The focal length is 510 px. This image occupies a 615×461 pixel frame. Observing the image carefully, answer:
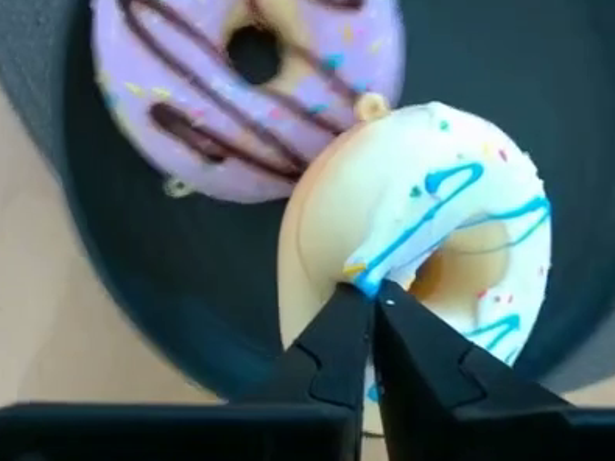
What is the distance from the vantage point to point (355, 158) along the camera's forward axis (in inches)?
4.43

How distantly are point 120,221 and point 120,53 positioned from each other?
5.4cm

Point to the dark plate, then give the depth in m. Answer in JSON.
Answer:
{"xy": [598, 120], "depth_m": 0.188}

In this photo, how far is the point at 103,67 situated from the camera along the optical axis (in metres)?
0.145

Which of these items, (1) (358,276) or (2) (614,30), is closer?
(1) (358,276)

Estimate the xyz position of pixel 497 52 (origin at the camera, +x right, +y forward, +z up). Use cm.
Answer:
(6.9, 17.9, 6.5)

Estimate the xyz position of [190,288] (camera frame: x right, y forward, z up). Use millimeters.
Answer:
(-40, 175, -20)

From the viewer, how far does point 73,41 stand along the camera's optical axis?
0.156 m

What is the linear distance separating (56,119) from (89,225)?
0.114 ft

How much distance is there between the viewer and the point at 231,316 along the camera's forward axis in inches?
7.04

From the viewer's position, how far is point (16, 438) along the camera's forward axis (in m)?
0.036

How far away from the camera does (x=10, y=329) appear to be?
167mm

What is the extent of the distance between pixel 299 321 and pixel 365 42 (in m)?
0.085

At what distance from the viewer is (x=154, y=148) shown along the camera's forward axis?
15.2cm

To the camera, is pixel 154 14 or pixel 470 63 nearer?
pixel 154 14

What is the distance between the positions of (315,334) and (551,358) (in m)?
0.153

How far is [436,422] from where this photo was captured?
63mm

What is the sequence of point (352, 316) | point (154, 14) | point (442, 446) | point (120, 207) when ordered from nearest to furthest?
1. point (442, 446)
2. point (352, 316)
3. point (154, 14)
4. point (120, 207)
